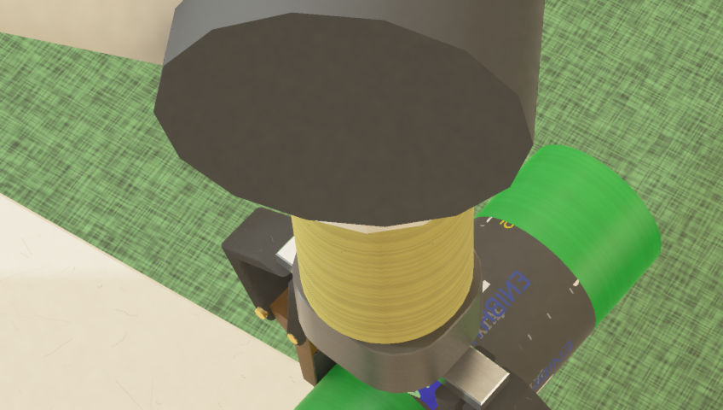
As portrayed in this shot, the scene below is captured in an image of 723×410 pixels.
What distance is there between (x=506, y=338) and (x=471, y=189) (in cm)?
22.2

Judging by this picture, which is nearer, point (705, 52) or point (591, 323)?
point (591, 323)

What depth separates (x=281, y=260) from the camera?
0.638 metres

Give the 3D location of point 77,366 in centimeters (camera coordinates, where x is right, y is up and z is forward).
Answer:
(-12.4, -7.0, 85.7)

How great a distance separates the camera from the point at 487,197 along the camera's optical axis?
1.540ft

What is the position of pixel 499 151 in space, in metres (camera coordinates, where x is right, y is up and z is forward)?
(0.032, 0.012, 0.452)

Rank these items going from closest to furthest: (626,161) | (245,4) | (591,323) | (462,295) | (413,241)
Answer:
(245,4) → (413,241) → (462,295) → (591,323) → (626,161)

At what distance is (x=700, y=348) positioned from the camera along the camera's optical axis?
1.793m

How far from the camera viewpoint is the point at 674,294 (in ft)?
5.978

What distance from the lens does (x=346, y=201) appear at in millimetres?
478

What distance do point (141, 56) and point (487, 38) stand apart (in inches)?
3.42

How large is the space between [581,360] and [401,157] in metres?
1.351

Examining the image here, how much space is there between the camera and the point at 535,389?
0.697m

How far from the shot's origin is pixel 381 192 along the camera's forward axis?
0.473 metres

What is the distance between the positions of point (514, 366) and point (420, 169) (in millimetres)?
233

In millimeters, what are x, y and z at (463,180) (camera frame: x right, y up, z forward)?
(24, 6, 464)

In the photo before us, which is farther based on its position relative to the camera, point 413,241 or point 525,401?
point 525,401

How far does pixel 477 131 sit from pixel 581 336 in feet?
0.897

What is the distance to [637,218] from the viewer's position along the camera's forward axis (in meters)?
0.709

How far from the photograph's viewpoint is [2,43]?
1.972 m

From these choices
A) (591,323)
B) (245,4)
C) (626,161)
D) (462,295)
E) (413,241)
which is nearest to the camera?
(245,4)

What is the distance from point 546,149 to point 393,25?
31.9cm

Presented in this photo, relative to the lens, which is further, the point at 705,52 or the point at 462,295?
the point at 705,52
